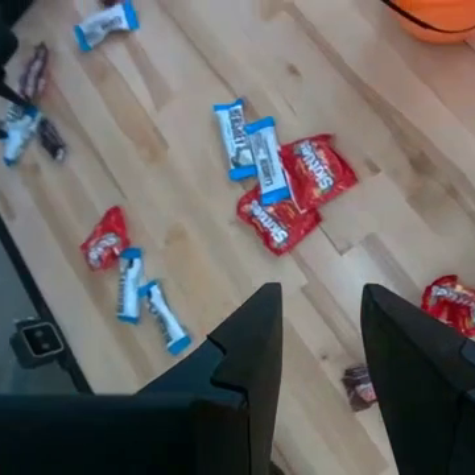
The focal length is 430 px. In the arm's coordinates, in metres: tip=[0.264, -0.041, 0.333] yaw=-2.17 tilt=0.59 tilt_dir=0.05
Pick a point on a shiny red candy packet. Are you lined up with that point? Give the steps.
Shiny red candy packet: pixel (462, 305)
Going straight down, the gripper lands at: (432, 285)
Gap right in the picture ≈ 0.025 m
Gap up in the picture ≈ -0.018 m
Picture right, in the arm's axes = (cos(yaw), sin(yaw)) = (cos(-2.17), sin(-2.17)) = (-0.564, -0.826)
Picture up, in the arm's axes = (-sin(yaw), cos(yaw)) = (0.826, -0.564)
Move = gap right · picture right + gap up · picture up = 0.025 · (-0.564, -0.826) + (-0.018) · (0.826, -0.564) = (-0.029, -0.010) m
Target = tip + move = (0.264, -0.041) + (-0.029, -0.010) = (0.235, -0.051) m
Distance to move = √((-0.029)² + (-0.010)²) = 0.031 m
Lined up (within 0.02 m)? 0.031 ≥ 0.02, so no
